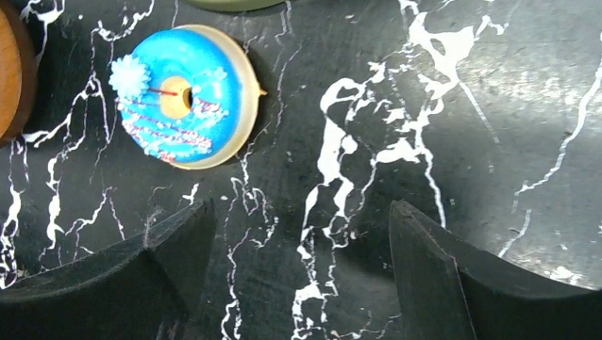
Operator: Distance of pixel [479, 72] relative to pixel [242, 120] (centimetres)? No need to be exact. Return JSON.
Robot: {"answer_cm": 11}
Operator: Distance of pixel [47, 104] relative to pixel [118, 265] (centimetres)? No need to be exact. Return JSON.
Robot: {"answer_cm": 21}
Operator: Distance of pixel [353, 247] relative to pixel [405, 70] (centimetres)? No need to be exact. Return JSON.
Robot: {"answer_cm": 9}
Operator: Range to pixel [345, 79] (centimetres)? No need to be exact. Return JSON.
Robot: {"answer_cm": 19}
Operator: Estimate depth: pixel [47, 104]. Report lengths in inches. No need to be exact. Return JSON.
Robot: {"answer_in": 10}
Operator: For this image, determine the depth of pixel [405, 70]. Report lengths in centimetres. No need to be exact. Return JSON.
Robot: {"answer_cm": 18}
